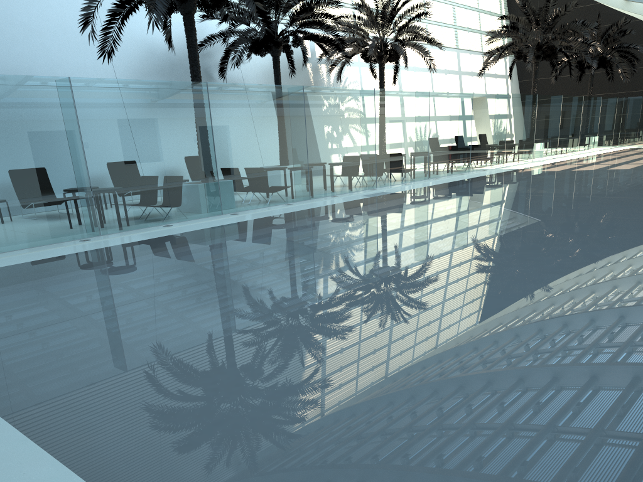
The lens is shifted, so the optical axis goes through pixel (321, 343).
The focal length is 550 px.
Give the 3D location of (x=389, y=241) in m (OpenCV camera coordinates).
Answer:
(1.01, -1.50, 8.15)

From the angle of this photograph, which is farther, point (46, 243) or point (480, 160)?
point (480, 160)

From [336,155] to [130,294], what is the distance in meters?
9.67

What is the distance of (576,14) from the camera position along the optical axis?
32.9 meters

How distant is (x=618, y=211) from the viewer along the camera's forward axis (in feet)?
31.8

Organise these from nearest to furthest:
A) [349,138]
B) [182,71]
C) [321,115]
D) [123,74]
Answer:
[321,115] < [349,138] < [123,74] < [182,71]

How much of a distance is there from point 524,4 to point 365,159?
13658 millimetres

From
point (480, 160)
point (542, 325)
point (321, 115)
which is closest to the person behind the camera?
point (542, 325)

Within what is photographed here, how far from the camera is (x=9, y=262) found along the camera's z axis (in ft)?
27.1

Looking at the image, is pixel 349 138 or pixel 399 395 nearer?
pixel 399 395

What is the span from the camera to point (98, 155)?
974cm

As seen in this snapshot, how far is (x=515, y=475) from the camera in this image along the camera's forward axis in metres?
2.53

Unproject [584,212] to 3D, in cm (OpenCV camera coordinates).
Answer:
(469, -233, 977)

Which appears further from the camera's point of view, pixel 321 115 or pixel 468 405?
pixel 321 115

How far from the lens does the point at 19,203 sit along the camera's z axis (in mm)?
8937

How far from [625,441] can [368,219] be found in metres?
8.26

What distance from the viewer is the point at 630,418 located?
9.69 feet

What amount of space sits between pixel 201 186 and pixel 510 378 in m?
9.45

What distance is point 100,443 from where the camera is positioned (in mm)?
3019

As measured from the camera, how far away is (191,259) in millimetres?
7744

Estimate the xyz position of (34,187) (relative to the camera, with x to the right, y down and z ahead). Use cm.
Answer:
(-475, -256, 906)

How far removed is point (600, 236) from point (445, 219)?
2.92 m

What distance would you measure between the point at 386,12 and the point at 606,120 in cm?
1573
